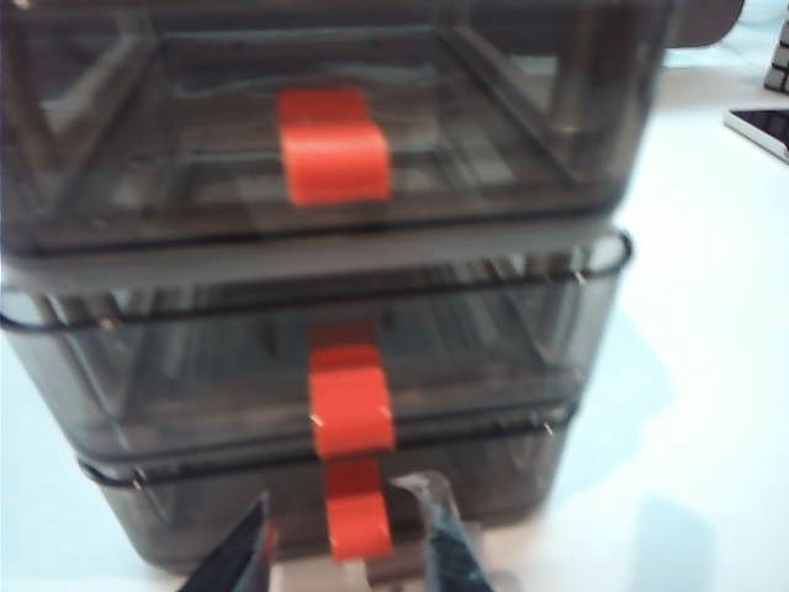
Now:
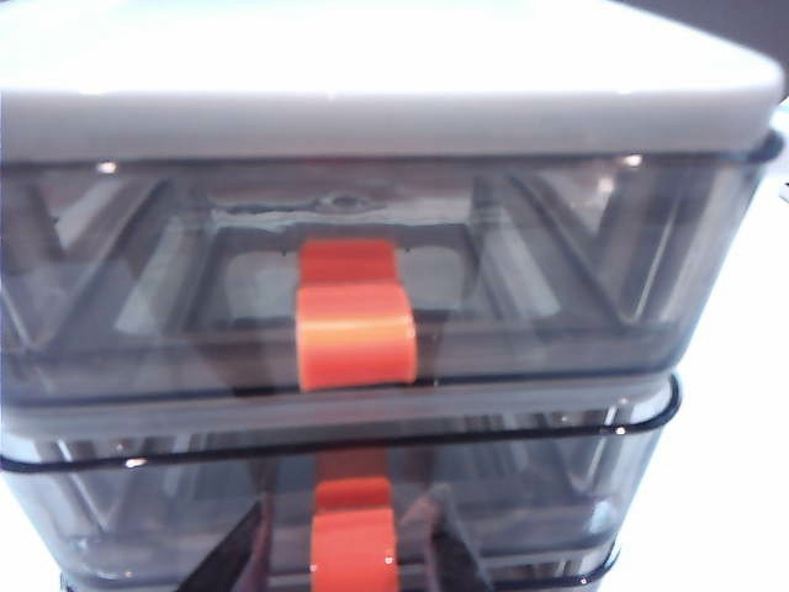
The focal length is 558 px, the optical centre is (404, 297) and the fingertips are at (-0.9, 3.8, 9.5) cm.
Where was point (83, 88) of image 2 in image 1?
out of view
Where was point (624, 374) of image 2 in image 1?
[576, 215]
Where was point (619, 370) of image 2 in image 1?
[571, 211]
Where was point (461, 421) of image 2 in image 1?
[437, 271]
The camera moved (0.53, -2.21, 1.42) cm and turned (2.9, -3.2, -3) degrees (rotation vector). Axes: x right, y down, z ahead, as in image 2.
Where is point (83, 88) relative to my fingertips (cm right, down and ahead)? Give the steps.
Match in image 1: out of view, so can't triangulate
Depth by eye ≈ 7.5 cm
Right of the camera = (x - centre x) · depth / focal length = (83 - 404) · 7.5 / 558 = -4.3 cm
Down from the camera = (y - centre y) · depth / focal length = (88 - 297) · 7.5 / 558 = -2.8 cm
Offset = (right, down, depth) - fingertips = (-4.3, -2.8, 7.5) - (-0.9, 3.8, 9.5) = (-3.4, -6.6, -2.0) cm
Between the fingers? no
